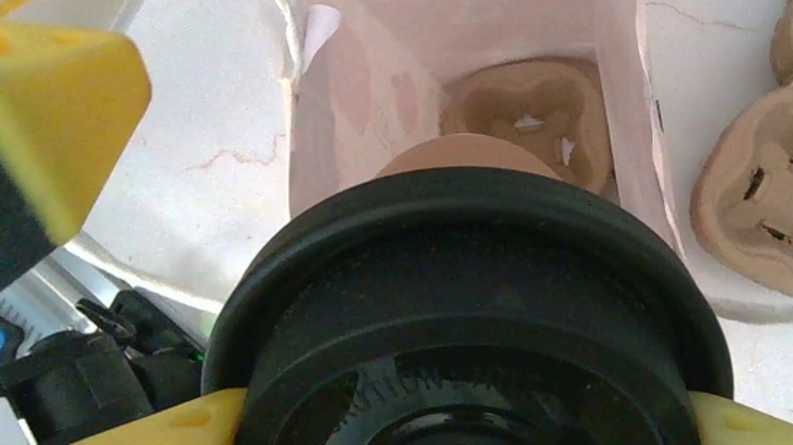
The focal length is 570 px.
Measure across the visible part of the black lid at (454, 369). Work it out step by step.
Actual size ≈ 8.3 cm
Endpoints: (205, 369), (729, 369)
Apparent size = 729 - 205 = 524 px
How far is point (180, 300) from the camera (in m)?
0.481
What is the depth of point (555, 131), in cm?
40.9
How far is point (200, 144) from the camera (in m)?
0.492
